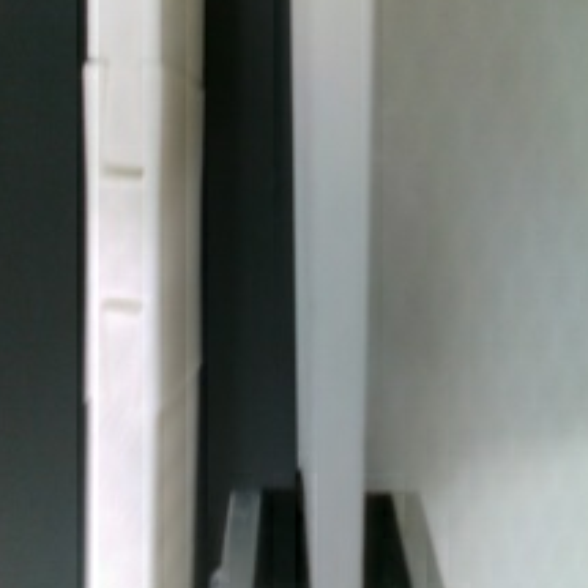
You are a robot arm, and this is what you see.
Pixel <64, 449> is at a depth of 16.2 centimeters.
In the real scene, pixel <72, 99> and pixel <64, 449> are separated by 7.2 centimeters, point to point.
Along the camera's viewing axis, pixel <231, 116> is 13.9 centimeters out.
Pixel <12, 69> and pixel <15, 367> sit about 6.1 centimeters from each other.
From where the picture was taken, pixel <12, 69> is about 15.1 centimeters away.
Between pixel <113, 348> and pixel <15, 367>, the one more in the foreground is pixel <113, 348>.
